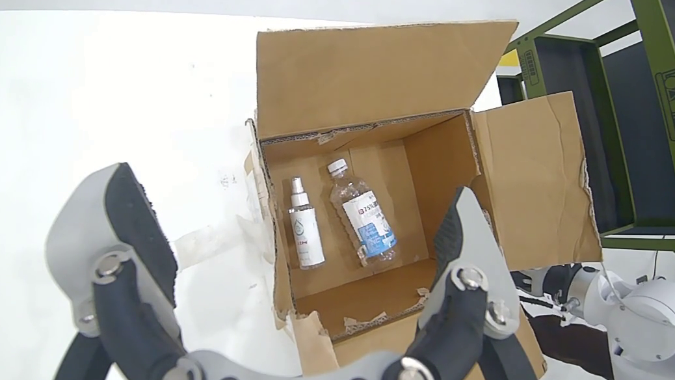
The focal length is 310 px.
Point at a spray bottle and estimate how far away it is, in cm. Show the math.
Pixel: (304, 231)
Endpoints: (294, 177), (313, 267)
Size in pixels = sqrt((313 - 294)**2 + (267 - 177)**2) = 92 px
Physical size ~ 13.8 cm
Depth = focal length * physical size / size in pixels = 310 * 13.8 / 92 = 46.5 cm
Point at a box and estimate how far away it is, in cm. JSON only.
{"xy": [373, 76], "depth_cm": 33.0}
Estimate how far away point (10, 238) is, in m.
0.400
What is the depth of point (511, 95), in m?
1.335
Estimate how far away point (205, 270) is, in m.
0.464
